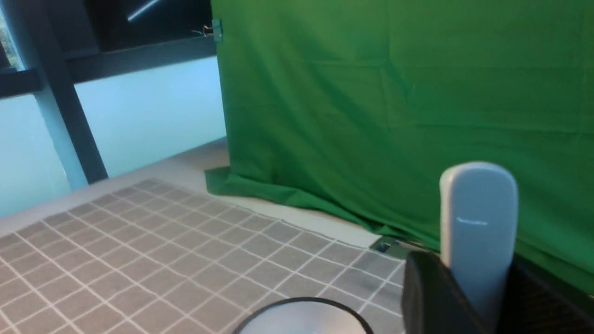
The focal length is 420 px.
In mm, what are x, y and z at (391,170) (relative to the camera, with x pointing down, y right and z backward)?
(-5, 106, -513)

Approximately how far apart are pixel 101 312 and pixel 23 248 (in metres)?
0.229

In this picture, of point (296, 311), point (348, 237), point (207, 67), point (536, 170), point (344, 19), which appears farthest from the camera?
point (207, 67)

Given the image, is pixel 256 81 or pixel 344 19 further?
pixel 256 81

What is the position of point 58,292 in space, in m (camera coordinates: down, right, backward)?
(0.136, -0.286, -0.489)

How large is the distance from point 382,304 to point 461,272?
0.328m

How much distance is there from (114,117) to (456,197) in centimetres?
165.1

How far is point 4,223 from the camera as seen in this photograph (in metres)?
0.667

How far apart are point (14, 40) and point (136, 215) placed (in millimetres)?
1054

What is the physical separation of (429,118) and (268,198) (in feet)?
0.932

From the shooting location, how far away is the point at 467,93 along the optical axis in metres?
0.425

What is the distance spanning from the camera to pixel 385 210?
1.775ft

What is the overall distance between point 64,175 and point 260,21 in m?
1.244

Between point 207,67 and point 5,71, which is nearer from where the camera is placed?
point 5,71

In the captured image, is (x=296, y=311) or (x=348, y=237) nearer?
(x=296, y=311)

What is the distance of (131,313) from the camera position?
0.444 m

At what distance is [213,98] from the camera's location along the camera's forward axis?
6.244 feet

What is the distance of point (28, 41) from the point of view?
1294 millimetres

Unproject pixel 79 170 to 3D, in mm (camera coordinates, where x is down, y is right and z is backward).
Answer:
(-16, -783, -1467)

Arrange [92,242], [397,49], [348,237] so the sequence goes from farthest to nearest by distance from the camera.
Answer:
[92,242] > [348,237] > [397,49]

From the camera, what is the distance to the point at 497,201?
0.105 m

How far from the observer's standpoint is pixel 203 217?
623mm

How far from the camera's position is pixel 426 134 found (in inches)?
18.38
